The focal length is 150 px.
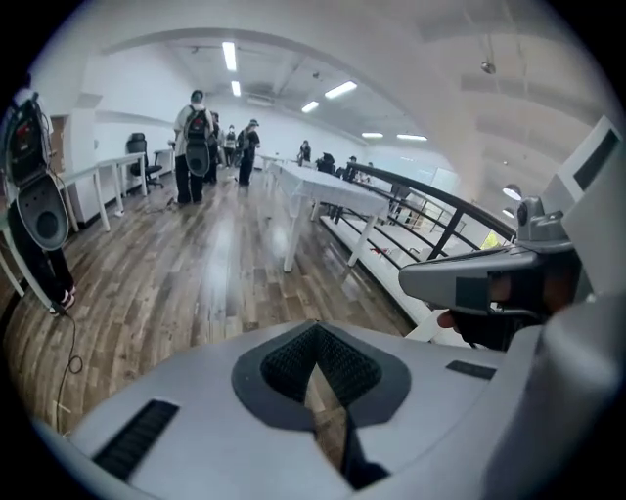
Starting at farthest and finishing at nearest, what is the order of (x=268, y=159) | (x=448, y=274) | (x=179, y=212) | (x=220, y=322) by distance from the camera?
(x=268, y=159)
(x=179, y=212)
(x=220, y=322)
(x=448, y=274)

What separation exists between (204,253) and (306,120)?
22.121ft

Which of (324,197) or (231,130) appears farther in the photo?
(231,130)

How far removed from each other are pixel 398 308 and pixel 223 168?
684.9cm

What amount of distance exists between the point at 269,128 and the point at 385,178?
19.642 feet

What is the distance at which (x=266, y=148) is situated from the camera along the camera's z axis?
5228 millimetres

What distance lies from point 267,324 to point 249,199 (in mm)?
2329

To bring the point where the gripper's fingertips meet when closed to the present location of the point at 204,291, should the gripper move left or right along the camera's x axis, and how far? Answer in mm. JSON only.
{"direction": "left", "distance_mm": 761}

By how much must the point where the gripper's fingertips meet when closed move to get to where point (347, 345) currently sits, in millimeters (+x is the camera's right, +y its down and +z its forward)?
(9, -1, -38)

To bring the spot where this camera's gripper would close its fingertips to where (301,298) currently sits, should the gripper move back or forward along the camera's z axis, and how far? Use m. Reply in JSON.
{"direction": "forward", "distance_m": 0.939}

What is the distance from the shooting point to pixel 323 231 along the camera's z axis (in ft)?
6.99

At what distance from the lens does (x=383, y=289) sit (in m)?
1.36

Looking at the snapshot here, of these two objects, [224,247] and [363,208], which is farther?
[224,247]

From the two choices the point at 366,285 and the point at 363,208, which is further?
the point at 366,285

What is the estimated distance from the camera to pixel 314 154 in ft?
19.32

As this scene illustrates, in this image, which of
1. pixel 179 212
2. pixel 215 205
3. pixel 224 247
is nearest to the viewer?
pixel 224 247

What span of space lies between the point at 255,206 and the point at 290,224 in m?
0.75

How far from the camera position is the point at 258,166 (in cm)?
552.7

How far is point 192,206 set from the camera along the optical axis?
1752 millimetres

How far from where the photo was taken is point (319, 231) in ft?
6.87

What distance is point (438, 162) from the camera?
13.121 ft

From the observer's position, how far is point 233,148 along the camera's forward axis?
4577 mm

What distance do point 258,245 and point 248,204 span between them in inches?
48.43

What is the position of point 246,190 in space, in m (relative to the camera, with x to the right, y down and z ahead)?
(-1.495, -1.267, 2.903)

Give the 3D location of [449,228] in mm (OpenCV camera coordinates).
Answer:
(990, -161, 882)

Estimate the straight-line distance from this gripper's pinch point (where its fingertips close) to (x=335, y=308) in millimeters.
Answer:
1027

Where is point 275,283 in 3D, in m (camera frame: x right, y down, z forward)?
(-0.315, 0.263, 1.098)
